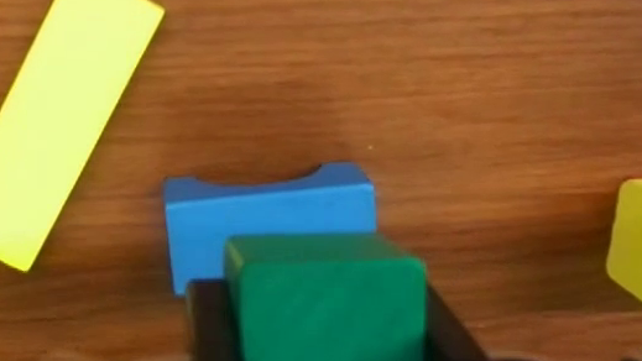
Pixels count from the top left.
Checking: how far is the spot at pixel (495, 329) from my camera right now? It's roughly 0.31 metres from the lens.
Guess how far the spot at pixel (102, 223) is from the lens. 0.28 metres, roughly.
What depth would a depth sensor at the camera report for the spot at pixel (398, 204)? Looks like 0.30 metres.
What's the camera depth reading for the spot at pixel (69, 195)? Roughly 0.27 metres.
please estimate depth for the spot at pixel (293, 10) Maybe 0.28 metres.
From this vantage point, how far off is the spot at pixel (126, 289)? Maybe 0.29 metres.
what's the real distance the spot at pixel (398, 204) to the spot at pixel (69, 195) Best guess: 0.10 metres.
